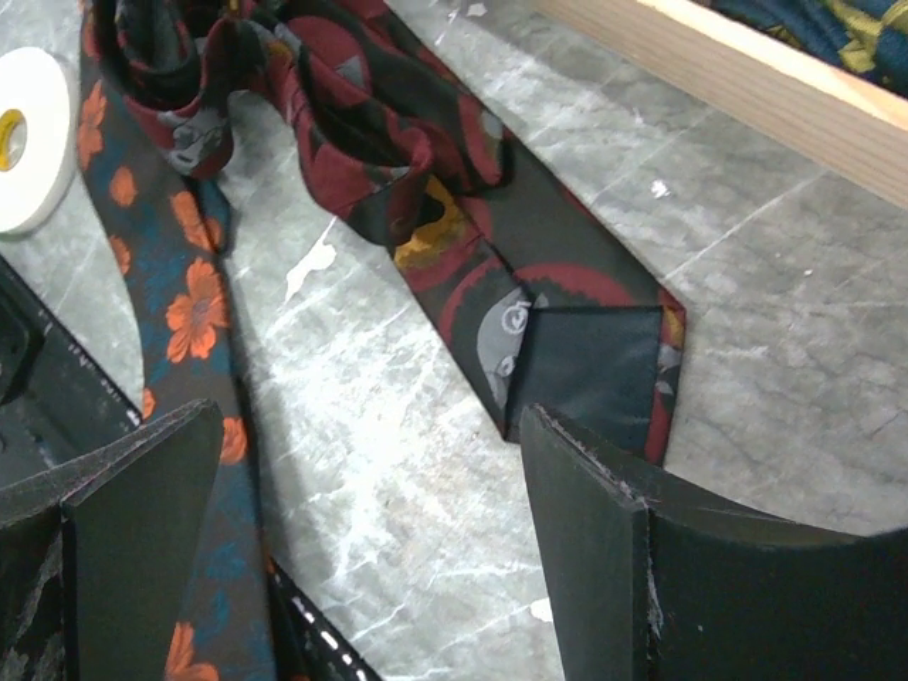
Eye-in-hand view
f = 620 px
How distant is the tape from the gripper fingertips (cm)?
around 35.9cm
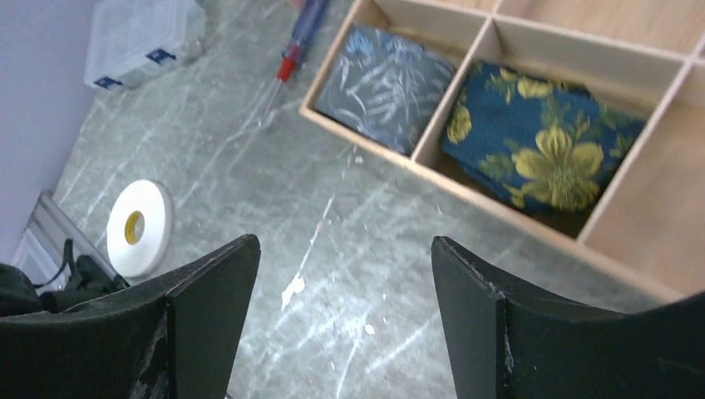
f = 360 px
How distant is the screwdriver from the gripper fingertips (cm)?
around 29.0cm
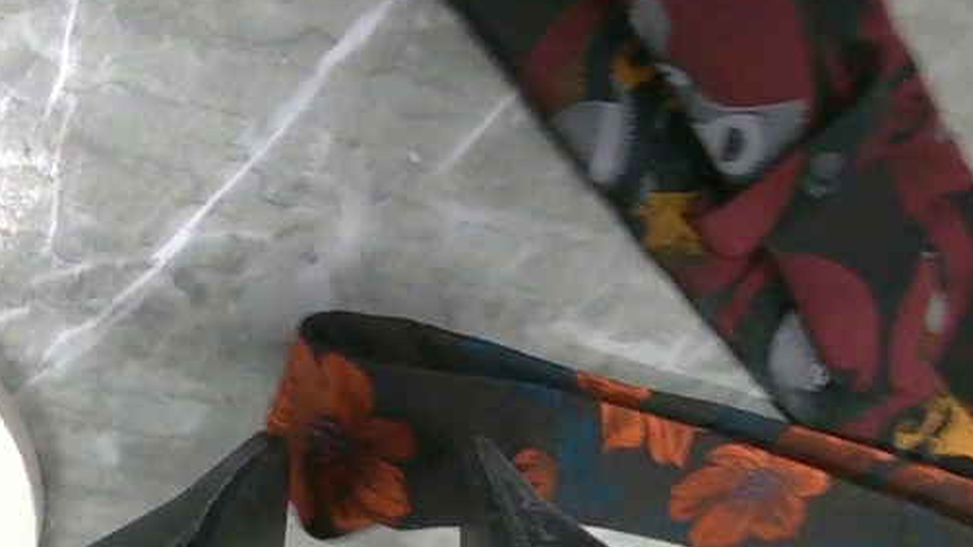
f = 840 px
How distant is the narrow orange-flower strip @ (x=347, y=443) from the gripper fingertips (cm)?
around 1.1cm
